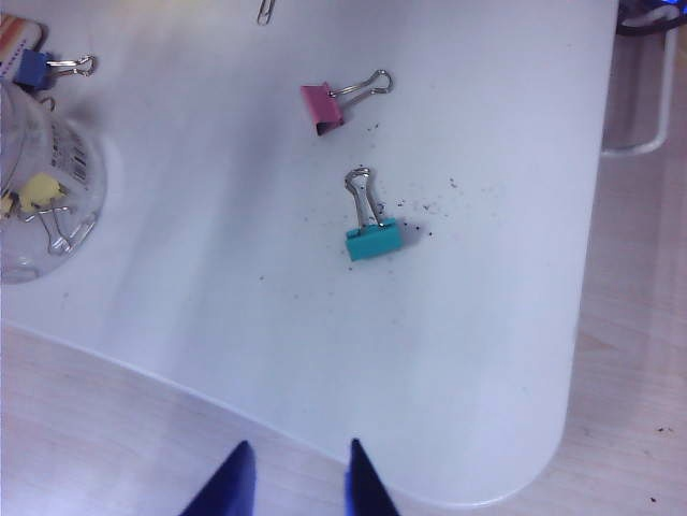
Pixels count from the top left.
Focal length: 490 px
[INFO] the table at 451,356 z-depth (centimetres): 21.9
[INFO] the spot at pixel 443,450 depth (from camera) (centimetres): 20.9
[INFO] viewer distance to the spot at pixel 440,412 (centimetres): 21.4
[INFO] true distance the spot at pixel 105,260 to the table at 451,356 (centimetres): 19.0
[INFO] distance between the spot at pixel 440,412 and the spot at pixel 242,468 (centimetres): 14.5
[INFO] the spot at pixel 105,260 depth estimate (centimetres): 26.8
